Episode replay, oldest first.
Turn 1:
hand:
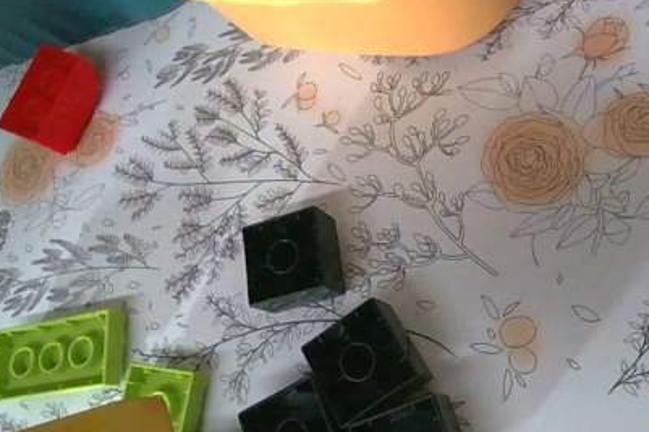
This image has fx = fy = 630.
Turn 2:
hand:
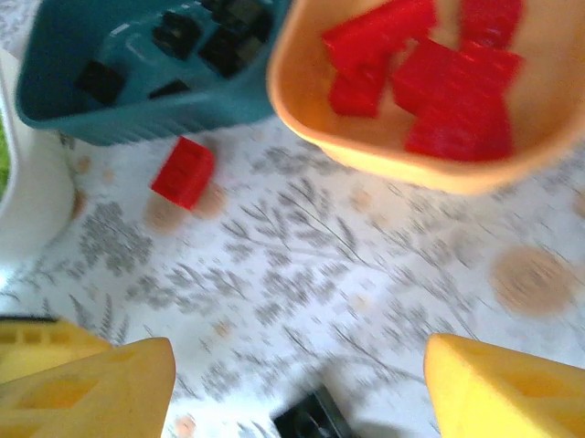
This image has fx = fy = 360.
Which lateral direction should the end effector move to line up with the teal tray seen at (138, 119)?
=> left
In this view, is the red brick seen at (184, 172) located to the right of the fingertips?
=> No.
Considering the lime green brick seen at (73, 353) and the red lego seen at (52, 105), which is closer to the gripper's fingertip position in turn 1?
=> lime green brick
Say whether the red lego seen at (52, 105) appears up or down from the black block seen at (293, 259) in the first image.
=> up
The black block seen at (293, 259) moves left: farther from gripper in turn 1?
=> Yes.
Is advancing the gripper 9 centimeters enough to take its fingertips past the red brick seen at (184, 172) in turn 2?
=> No.
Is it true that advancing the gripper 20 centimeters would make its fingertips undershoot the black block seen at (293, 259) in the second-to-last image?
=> No.
